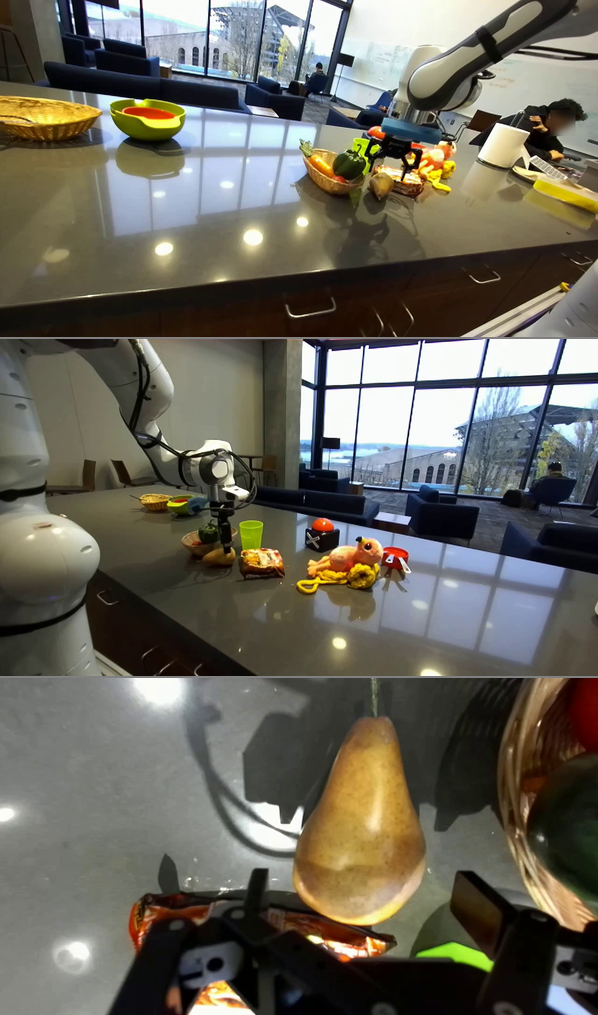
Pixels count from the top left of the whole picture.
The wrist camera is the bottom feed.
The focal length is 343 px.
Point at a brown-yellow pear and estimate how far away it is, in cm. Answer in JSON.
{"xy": [362, 818], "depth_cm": 15.8}
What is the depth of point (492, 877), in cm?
22.5
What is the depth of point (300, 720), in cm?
19.6
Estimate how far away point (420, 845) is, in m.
0.173
